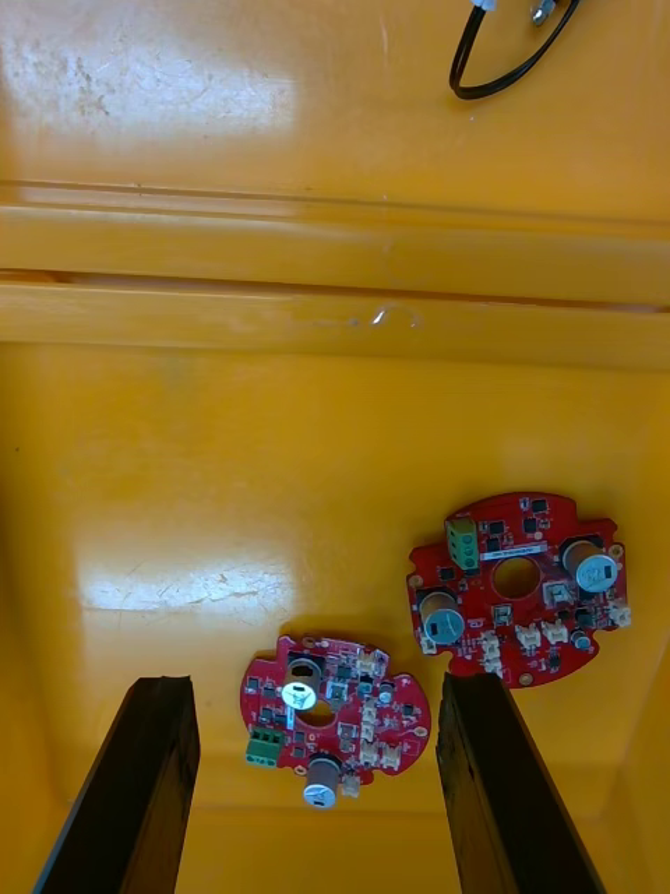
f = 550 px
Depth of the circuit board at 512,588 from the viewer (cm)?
It's about 23.4 centimeters away.
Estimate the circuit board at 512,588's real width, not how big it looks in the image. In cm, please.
9.0 centimeters wide.
